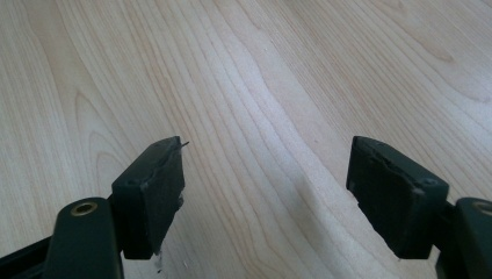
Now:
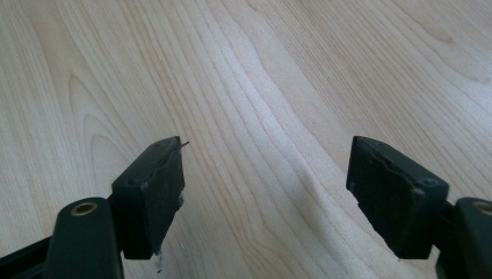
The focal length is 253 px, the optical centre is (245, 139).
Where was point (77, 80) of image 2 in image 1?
[83, 97]
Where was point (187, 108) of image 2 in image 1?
[191, 126]
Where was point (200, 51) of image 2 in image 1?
[204, 69]
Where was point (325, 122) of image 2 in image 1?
[327, 141]
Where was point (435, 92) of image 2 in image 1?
[437, 111]
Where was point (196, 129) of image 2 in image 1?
[200, 147]
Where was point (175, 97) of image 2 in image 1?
[180, 114]
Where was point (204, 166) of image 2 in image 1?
[208, 185]
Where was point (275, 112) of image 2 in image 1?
[278, 130]
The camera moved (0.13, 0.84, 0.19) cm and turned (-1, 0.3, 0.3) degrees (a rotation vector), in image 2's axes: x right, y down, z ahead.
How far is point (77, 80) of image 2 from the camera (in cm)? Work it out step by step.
Same point in image 1: (83, 97)
Lens distortion: small
With the camera's turn undone = (83, 97) rotated by (1, -0.3, -0.3) degrees = (80, 93)
Disparity in y = 93 - 80 = 13 px
Pixels from centre = 93 - 139 = -46 px
Depth = (focal length * move down - pixels from centre * move ahead) / disparity = (253 * 0.84 - (-46) * 0.19) / 13 = (212.52 - (-8.74)) / 13 = 221.26 / 13 = 17.0 cm
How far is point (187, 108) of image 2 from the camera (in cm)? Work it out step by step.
Same point in image 1: (191, 126)
Lens distortion: small
With the camera's turn undone = (191, 126) rotated by (1, -0.3, -0.3) degrees = (189, 122)
Disparity in y = 122 - 108 = 14 px
Pixels from centre = 122 - 139 = -17 px
Depth = (focal length * move down - pixels from centre * move ahead) / disparity = (253 * 0.84 - (-17) * 0.19) / 14 = (212.52 - (-3.23)) / 14 = 215.75 / 14 = 15.4 cm
